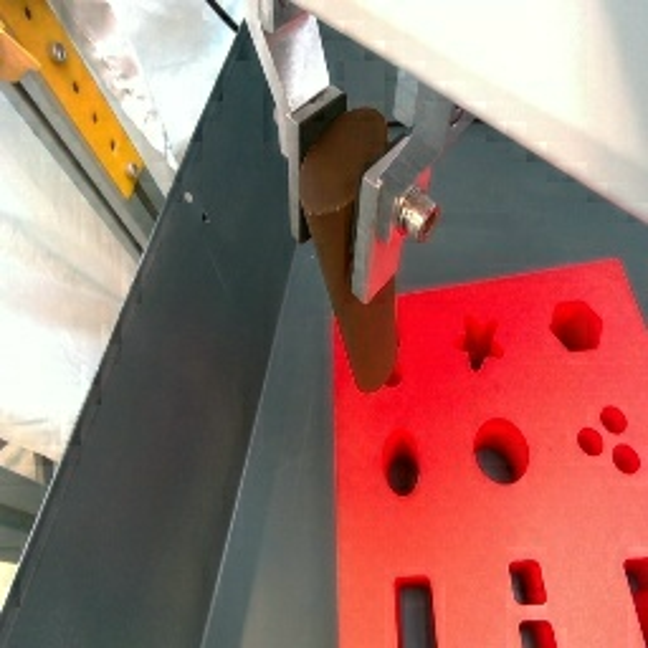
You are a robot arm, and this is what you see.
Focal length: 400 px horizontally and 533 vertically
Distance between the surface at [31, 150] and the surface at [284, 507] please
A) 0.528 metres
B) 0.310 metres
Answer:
B) 0.310 metres
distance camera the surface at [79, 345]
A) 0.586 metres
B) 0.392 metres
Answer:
B) 0.392 metres
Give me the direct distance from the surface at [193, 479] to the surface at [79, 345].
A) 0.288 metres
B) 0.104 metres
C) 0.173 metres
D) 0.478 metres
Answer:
C) 0.173 metres
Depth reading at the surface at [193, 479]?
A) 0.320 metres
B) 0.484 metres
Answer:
A) 0.320 metres
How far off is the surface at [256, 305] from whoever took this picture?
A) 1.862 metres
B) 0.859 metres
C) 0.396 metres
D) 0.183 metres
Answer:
C) 0.396 metres
